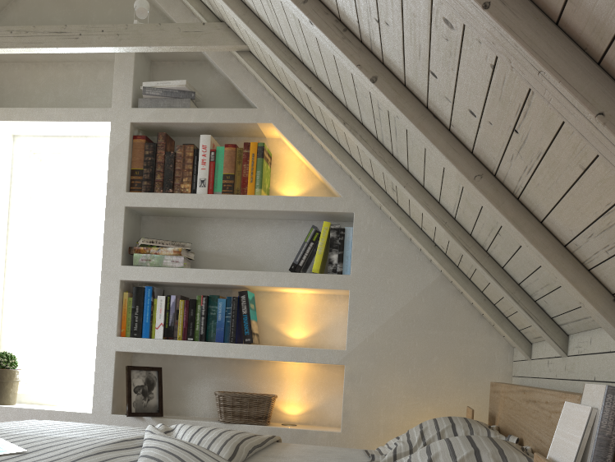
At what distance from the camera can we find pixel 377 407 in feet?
9.76

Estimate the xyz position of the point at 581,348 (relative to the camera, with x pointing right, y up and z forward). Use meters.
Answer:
(0.66, -0.28, 1.73)

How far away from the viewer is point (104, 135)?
3596 millimetres

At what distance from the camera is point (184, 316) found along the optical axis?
10.5 ft

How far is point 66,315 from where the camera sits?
3.64 metres

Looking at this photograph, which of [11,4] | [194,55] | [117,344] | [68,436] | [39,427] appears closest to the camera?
[68,436]

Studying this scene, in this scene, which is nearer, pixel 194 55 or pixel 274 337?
pixel 274 337

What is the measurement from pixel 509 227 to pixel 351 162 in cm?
133

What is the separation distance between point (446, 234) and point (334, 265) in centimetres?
117

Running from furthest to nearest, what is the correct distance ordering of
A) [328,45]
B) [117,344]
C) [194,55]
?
1. [194,55]
2. [117,344]
3. [328,45]

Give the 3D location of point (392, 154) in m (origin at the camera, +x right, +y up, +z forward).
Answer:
(0.23, 0.20, 2.05)

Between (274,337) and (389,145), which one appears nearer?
(389,145)

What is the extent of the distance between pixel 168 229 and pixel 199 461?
209 cm

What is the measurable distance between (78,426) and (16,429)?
30cm

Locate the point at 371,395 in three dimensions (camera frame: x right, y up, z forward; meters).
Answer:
(0.27, -0.69, 2.99)

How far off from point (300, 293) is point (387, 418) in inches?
28.4

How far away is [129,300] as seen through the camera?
3267 millimetres

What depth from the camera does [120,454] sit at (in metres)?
1.83

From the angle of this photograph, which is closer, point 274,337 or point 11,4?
point 274,337

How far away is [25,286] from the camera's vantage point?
3.62 metres

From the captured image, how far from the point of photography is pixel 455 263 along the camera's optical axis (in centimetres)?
255

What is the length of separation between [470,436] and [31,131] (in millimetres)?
2830

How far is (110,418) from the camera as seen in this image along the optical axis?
10.3 feet
